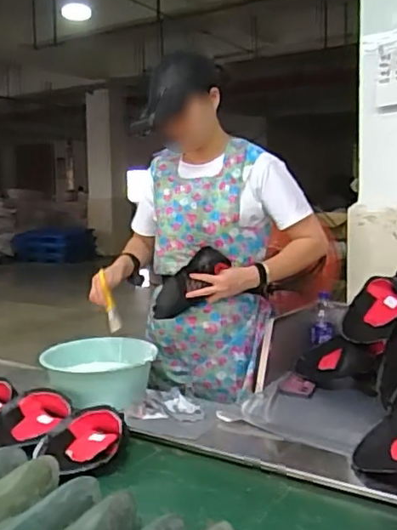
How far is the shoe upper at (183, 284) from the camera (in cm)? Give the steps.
Edge pixels: (153, 315), (228, 258)
Real size ~ 24.8 cm
Size in the image = sqrt((228 - 153)**2 + (315 - 258)**2) = 94 px
Focal length ~ 590 px
Distance from the camera = focal length * real size / size in the image = 590 * 24.8 / 94 = 155.7 cm
